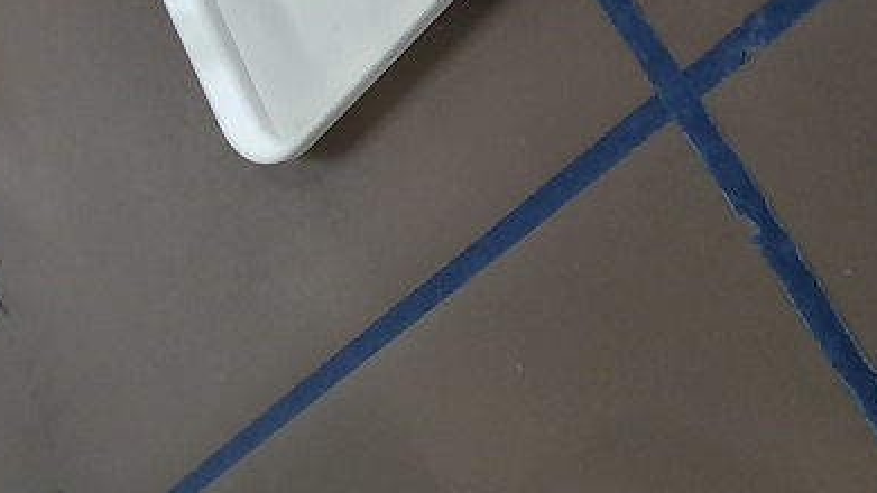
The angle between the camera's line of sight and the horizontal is 50°.
